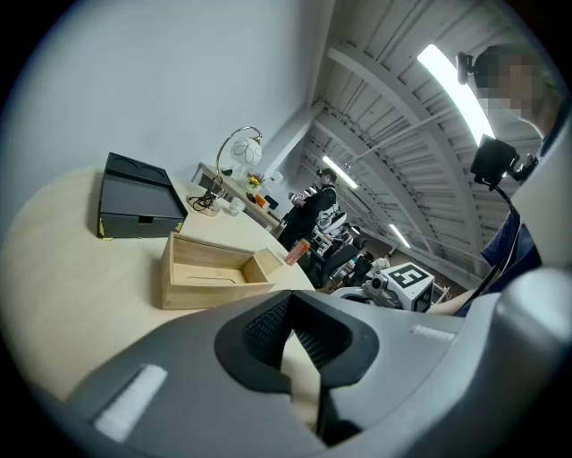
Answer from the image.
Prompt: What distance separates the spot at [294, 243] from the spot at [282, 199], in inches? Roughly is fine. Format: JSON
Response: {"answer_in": 120}

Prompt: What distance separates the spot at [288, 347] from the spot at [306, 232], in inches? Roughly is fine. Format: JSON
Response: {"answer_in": 58}

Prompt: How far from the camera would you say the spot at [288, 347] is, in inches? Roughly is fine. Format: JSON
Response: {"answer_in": 11}

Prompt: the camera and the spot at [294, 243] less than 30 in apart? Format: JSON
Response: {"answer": false}

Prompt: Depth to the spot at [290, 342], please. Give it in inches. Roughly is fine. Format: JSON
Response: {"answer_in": 12}

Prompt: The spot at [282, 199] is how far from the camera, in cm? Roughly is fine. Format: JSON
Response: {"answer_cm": 456}

